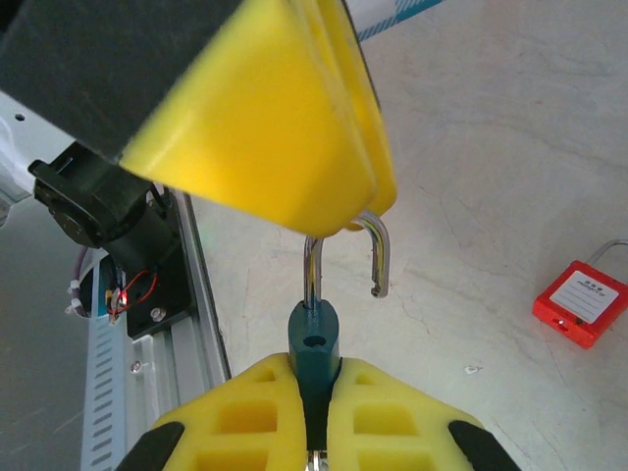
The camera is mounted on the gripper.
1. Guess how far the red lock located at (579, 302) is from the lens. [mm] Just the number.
246
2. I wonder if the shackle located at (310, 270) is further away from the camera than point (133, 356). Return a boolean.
false
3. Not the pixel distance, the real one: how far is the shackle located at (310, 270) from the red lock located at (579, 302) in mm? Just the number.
235
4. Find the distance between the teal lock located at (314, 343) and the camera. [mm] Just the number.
83
